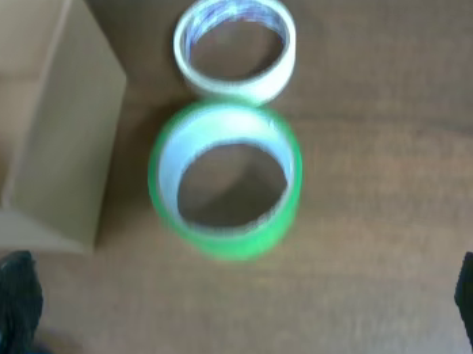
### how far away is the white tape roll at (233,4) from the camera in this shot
It's roughly 13.9 inches from the lens.

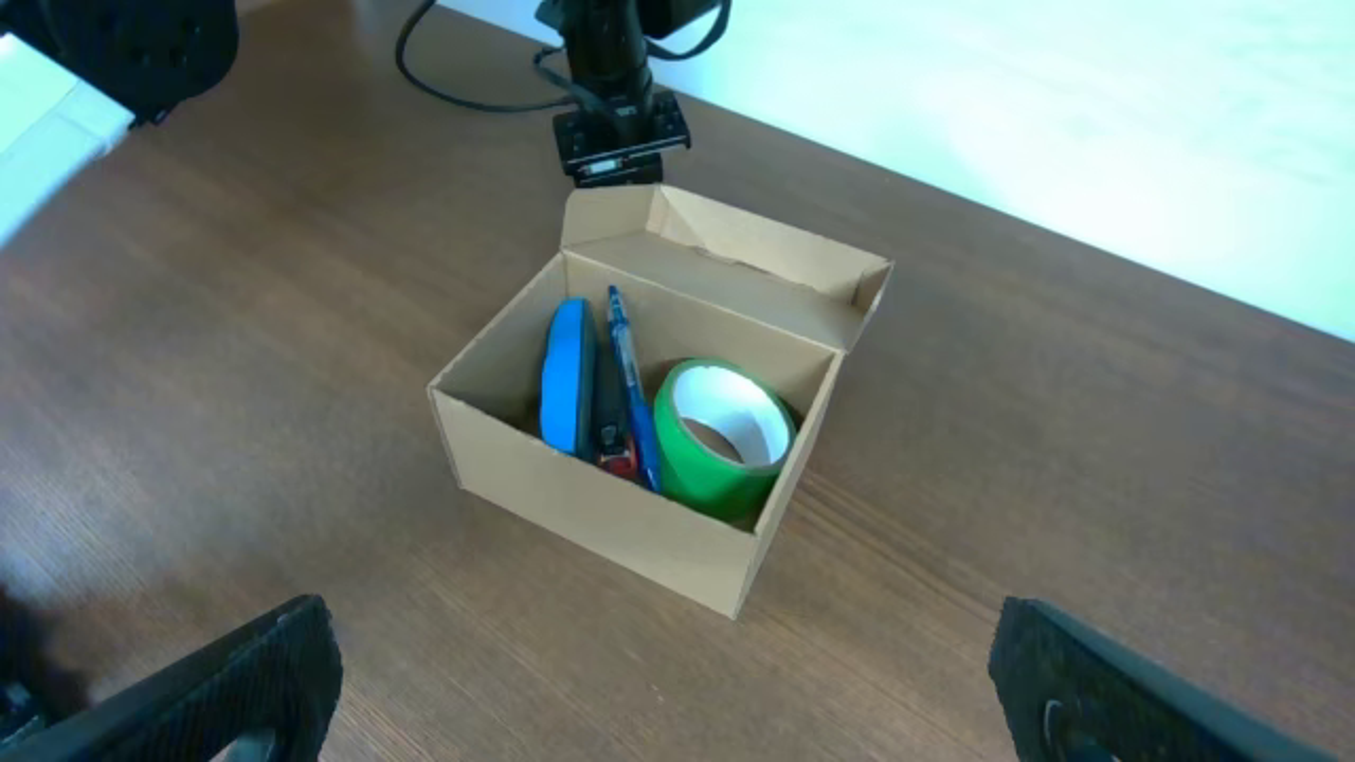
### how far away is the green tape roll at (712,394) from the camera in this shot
It's roughly 17.3 inches from the lens.

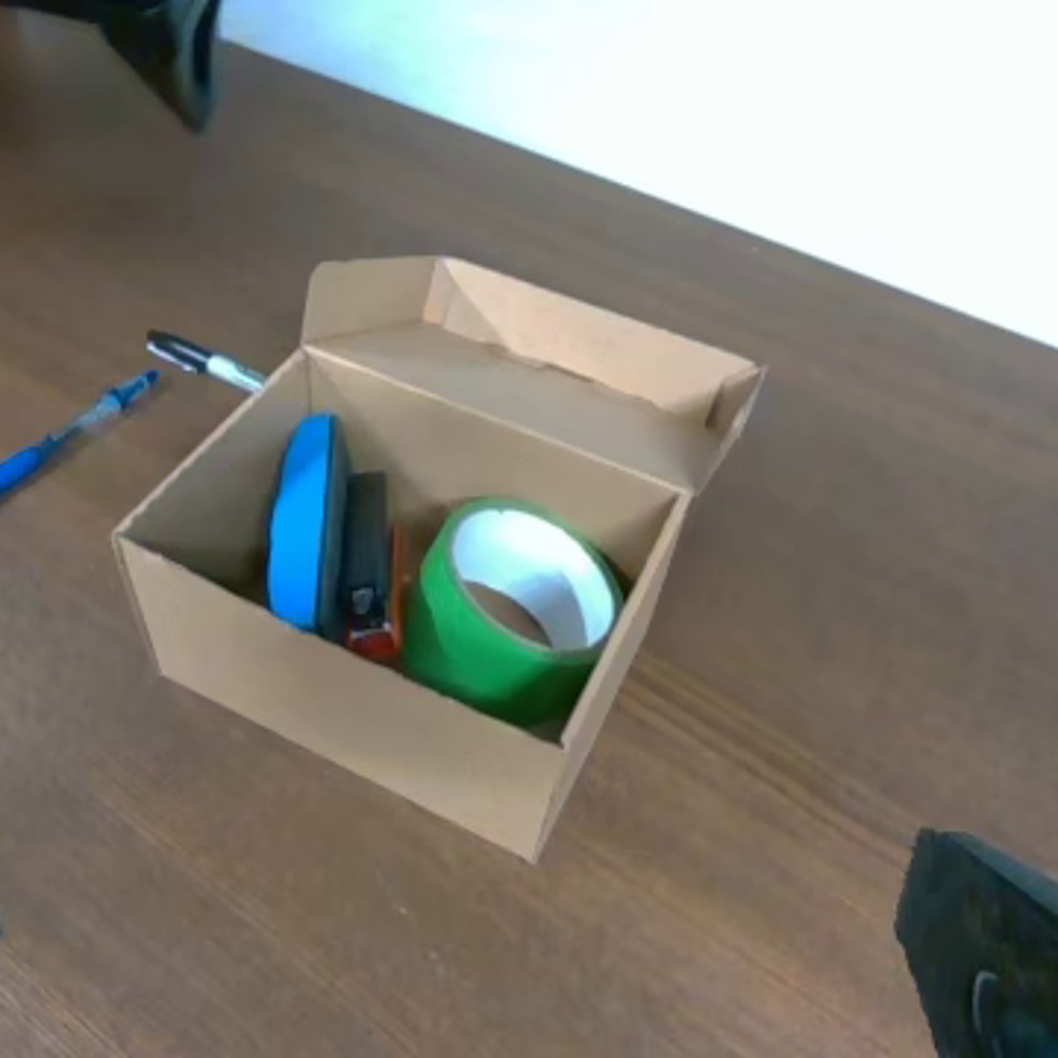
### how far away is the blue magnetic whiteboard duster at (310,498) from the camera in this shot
It's roughly 16.2 inches from the lens.

